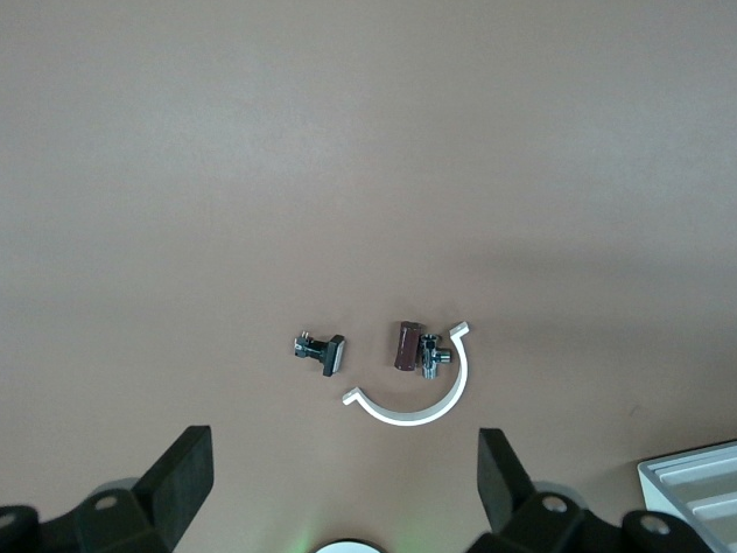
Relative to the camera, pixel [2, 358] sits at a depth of 26 in.
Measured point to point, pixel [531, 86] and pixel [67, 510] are 36 in apart.
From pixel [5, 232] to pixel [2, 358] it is 7 in.
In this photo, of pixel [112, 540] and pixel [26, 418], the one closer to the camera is pixel [112, 540].
